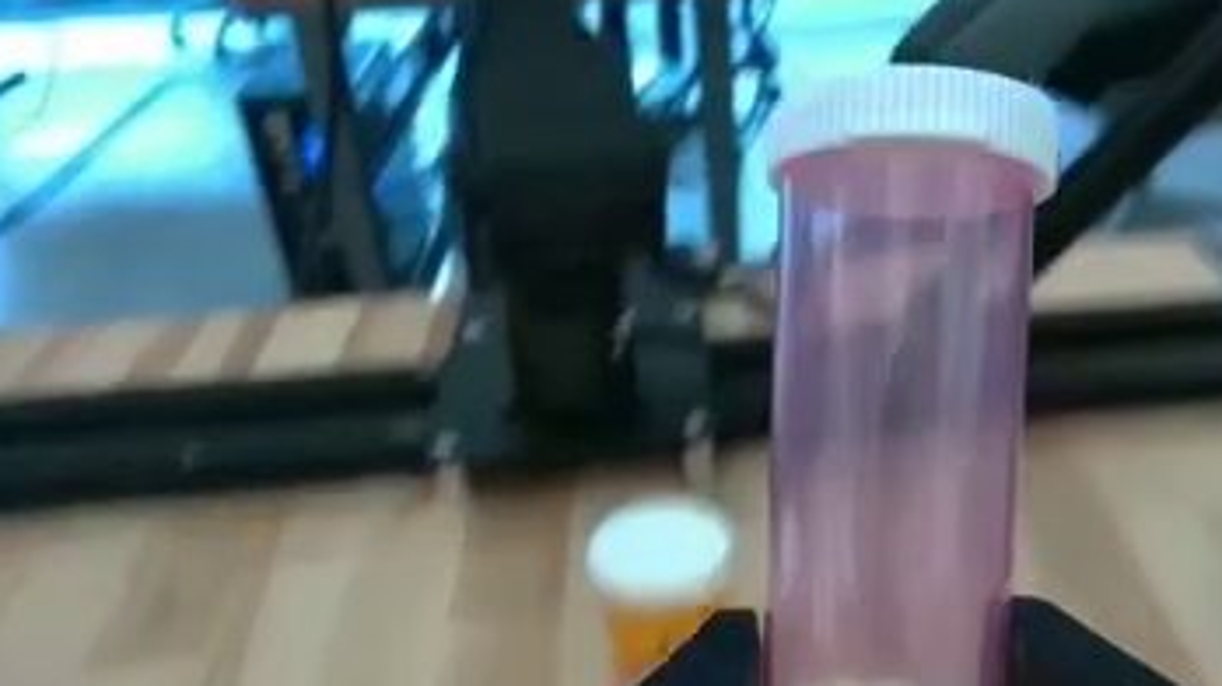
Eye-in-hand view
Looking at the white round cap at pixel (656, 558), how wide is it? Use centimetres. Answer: It measures about 4.5 centimetres.
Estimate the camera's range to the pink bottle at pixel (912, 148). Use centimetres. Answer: The depth is 9.3 centimetres.
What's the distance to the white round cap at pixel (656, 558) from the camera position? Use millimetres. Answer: Around 354 millimetres.
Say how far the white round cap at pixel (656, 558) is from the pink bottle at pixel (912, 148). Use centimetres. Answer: About 27.0 centimetres apart.
